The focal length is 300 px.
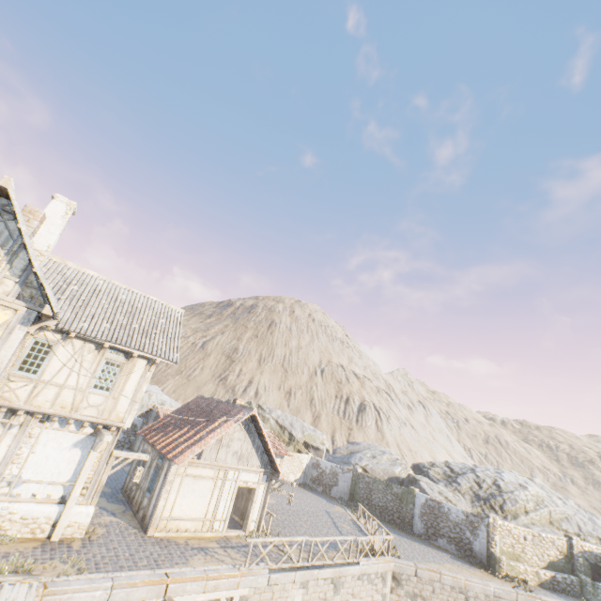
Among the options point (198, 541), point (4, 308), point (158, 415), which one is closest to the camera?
point (4, 308)

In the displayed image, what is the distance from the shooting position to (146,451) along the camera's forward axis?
16.9 meters

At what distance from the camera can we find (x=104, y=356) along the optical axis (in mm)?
12461

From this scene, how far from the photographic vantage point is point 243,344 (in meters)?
77.3

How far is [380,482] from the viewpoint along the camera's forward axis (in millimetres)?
28344

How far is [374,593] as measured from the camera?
52.5 feet

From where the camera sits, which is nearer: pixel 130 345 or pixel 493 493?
pixel 130 345

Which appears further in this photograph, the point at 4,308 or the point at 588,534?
the point at 588,534

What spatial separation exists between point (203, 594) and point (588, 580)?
2568 centimetres

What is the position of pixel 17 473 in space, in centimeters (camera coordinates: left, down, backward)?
(1017, 623, -1080)

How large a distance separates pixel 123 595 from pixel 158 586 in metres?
1.03

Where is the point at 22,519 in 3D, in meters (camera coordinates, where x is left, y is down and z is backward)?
(9.78, 7.70, -10.55)

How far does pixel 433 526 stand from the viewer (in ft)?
78.0

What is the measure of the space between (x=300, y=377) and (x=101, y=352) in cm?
6110

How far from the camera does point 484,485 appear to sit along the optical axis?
3020cm

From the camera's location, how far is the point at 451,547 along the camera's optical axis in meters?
22.4

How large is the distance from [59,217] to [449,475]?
39.9m

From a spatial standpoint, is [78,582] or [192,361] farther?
[192,361]

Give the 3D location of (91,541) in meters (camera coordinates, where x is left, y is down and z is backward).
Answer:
(7.91, 9.12, -11.38)

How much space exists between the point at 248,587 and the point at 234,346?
65600 millimetres

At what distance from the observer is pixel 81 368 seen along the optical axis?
39.1ft

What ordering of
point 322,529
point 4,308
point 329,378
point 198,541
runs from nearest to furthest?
point 4,308
point 198,541
point 322,529
point 329,378

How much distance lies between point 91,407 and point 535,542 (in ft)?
97.2
